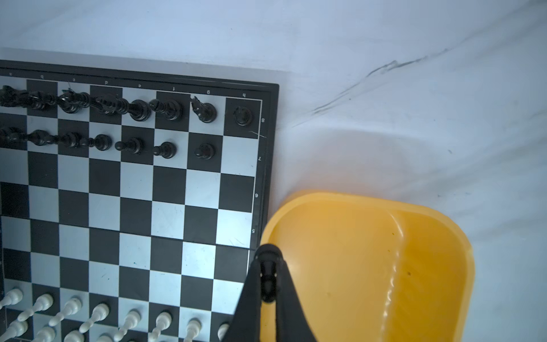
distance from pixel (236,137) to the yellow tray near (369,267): 196mm
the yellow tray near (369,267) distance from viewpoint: 211mm
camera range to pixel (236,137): 192mm
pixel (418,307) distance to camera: 182mm
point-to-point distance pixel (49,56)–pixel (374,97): 364mm
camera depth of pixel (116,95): 195mm
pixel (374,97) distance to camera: 199mm
